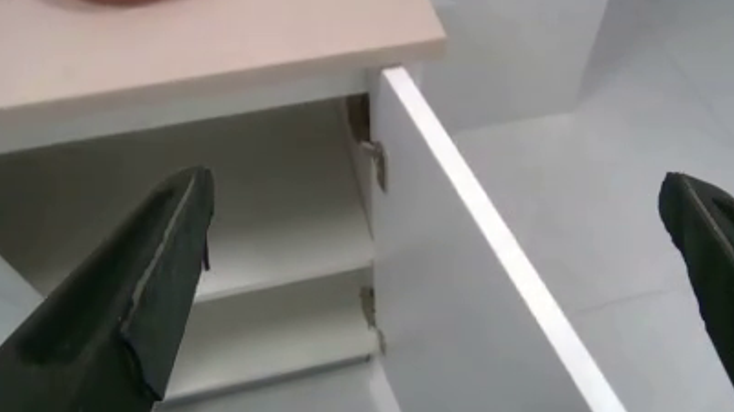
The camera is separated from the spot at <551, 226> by 49.2 inches.
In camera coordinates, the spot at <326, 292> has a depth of 40.3 inches.
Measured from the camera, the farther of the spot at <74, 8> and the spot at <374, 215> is the spot at <374, 215>.
